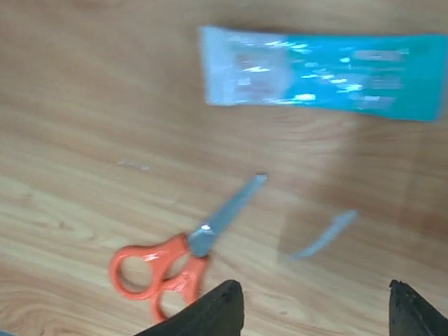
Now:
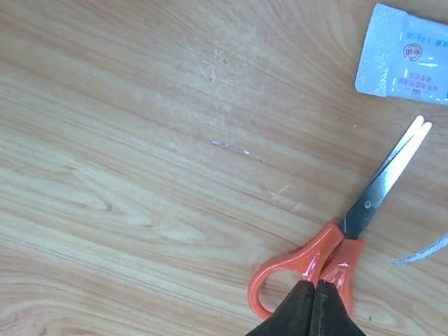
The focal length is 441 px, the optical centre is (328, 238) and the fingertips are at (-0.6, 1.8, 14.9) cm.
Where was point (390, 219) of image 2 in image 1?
[274, 217]
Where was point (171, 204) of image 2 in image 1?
[103, 218]
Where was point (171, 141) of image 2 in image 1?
[90, 166]
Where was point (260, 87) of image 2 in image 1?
[141, 111]
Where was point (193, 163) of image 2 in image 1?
[110, 182]
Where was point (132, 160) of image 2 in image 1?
[68, 184]
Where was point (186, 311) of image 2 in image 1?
[134, 310]
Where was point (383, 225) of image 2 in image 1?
[270, 224]
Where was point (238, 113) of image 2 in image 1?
[131, 135]
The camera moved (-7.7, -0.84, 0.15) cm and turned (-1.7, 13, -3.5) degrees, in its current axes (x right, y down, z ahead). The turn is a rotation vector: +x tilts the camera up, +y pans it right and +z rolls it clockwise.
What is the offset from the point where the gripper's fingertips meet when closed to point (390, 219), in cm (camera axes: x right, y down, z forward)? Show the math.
In image 1: (274, 217)
Lens distortion: small
With the camera's turn undone = (274, 217) rotated by (1.7, -13, 3.5) degrees = (169, 196)
Disparity in x = 169 − 390 = -221 px
Pixels from centre = 169 − 328 = -159 px
Depth = (focal length × move right − pixels from centre × move ahead) ÷ disparity = (441 × (-7.7) − (-159) × 0.15) ÷ (-221) = (-3395.7 − (-23.85)) ÷ (-221) = -3371.85 ÷ (-221) = 15.3 cm
Right of the camera = (x − centre x) × depth ÷ focal length = (390 − 328) × 15.3 ÷ 441 = 2.2 cm
Down from the camera = (y − centre y) × depth ÷ focal length = (219 − 238) × 15.3 ÷ 441 = -0.7 cm
Offset = (right, down, depth) − fingertips = (2.2, -0.7, 15.3) − (-0.6, 1.8, 14.9) = (2.8, -2.5, 0.4) cm
If I closed now, would that point be between the fingertips? no
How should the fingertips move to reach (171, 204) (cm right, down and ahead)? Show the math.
In image 1: (103, 218)
Lens distortion: small
With the camera's turn undone = (103, 218) rotated by (1.7, -13, 3.5) degrees = (-41, 181)
Disparity in x = -41 − 171 = -212 px
Pixels from centre = -41 − 328 = -369 px
Depth = (focal length × move right − pixels from centre × move ahead) ÷ disparity = (441 × (-7.7) − (-369) × 0.15) ÷ (-212) = (-3395.7 − (-55.35)) ÷ (-212) = -3340.35 ÷ (-212) = 15.8 cm
Right of the camera = (x − centre x) × depth ÷ focal length = (171 − 328) × 15.8 ÷ 441 = -5.6 cm
Down from the camera = (y − centre y) × depth ÷ focal length = (204 − 238) × 15.8 ÷ 441 = -1.2 cm
Offset = (right, down, depth) − fingertips = (-5.6, -1.2, 15.8) − (-0.6, 1.8, 14.9) = (-5.0, -3.0, 0.9) cm
If I closed now, would that point be between the fingertips? no
